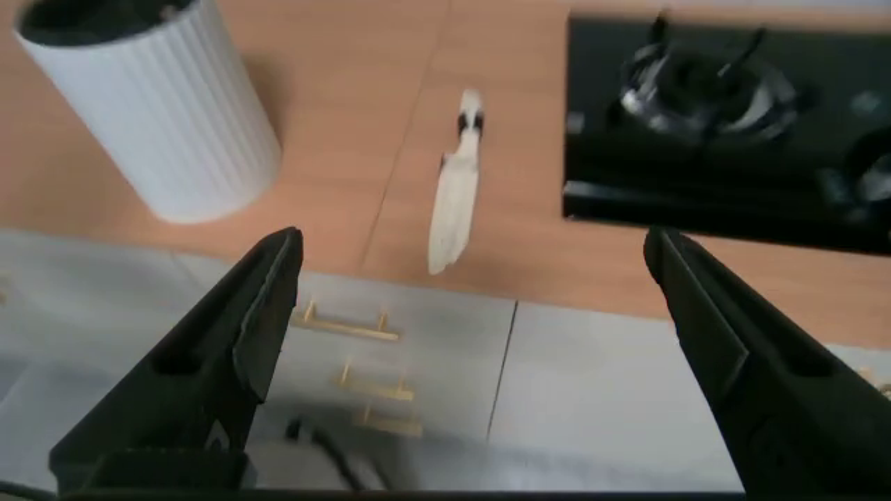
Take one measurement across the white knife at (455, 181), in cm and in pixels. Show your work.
Actual size: about 4.0 cm
Endpoints: (439, 179), (476, 185)
Size in the image = sqrt((476 - 439)^2 + (185 - 179)^2) = 37 px
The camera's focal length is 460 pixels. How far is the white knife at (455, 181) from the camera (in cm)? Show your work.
Depth = focal length * actual size / size in the image = 460 * 4.0 / 37 = 49.7 cm
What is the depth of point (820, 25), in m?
0.640
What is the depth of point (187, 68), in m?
0.382
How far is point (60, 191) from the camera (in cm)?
50.9
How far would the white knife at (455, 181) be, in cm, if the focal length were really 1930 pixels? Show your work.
Depth = focal length * actual size / size in the image = 1930 * 4.0 / 37 = 208.6 cm
